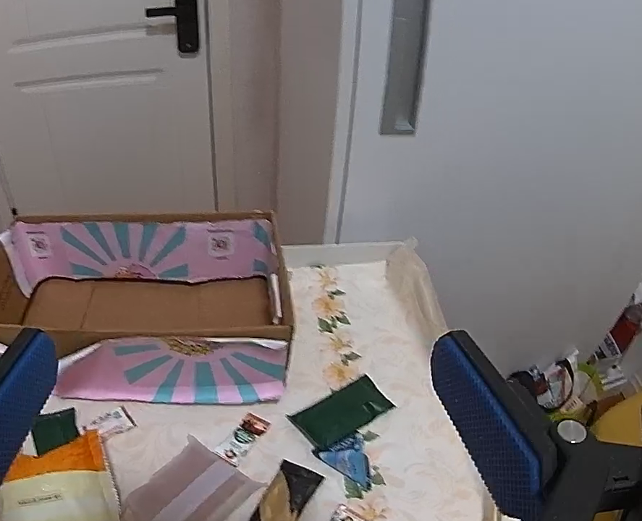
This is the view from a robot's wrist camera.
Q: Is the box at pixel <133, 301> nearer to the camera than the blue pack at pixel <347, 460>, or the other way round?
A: the blue pack
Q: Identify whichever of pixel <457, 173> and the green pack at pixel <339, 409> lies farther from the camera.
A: pixel <457, 173>
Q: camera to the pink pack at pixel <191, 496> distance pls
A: 307 mm
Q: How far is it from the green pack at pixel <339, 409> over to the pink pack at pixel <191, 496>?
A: 162 mm
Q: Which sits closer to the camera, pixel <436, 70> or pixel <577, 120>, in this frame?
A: pixel <436, 70>
